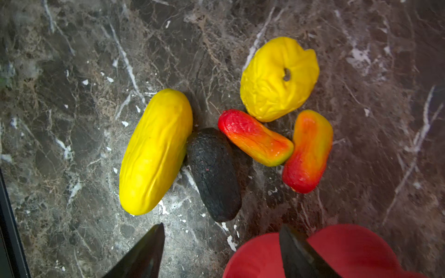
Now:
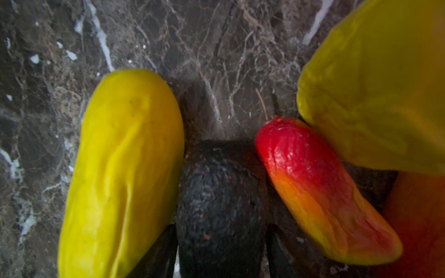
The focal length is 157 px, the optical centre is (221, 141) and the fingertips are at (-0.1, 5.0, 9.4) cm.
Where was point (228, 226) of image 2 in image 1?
[214, 161]
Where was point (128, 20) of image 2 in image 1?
[146, 59]
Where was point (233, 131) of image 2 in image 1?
[208, 118]
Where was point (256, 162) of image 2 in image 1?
[218, 132]
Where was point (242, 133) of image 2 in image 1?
[214, 119]
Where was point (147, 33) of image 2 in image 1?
[157, 66]
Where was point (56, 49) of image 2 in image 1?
[100, 76]
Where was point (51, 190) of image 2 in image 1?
[94, 164]
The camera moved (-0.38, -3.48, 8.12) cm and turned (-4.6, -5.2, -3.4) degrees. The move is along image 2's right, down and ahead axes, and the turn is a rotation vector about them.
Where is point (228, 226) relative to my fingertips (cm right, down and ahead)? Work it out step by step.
In image 1: (214, 161)
Lens distortion: small
Without the rotation = (214, 161) rotated by (4.6, 5.2, 3.4) degrees = (227, 148)
Disparity in y = 148 - 226 = -78 px
Pixels from centre = 148 - 141 = 7 px
Depth = (focal length · move down - pixels from centre · move ahead) / disparity = (157 · (-3.48) - 7 · 8.12) / (-78) = (-546.36 - 56.84) / (-78) = -603.2 / (-78) = 7.7 cm
Right of the camera ≈ 0.4 cm
Down from the camera ≈ 3.9 cm
Offset = (right, down, depth) - fingertips = (0.4, 3.9, 7.7) - (-0.1, 5.0, 9.4) = (0.5, -1.1, -1.7) cm
Would the fingertips close on that exact spot? maybe
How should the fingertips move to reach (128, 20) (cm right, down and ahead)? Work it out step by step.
In image 1: (146, 59)
Lens distortion: small
Without the rotation = (146, 59) rotated by (4.6, 5.2, 3.4) degrees = (165, 42)
Disparity in x = 165 - 128 = 37 px
Pixels from centre = 165 - 221 = -56 px
Depth = (focal length · move right - pixels from centre · move ahead) / disparity = (157 · (-0.38) - (-56) · 8.12) / 37 = (-59.66 - (-454.72)) / 37 = 395.06 / 37 = 10.7 cm
Right of the camera ≈ -6.4 cm
Down from the camera ≈ -7.8 cm
Offset = (right, down, depth) - fingertips = (-6.4, -7.8, 10.7) - (-0.1, 5.0, 9.4) = (-6.3, -12.8, 1.3) cm
Would the fingertips close on that exact spot? no
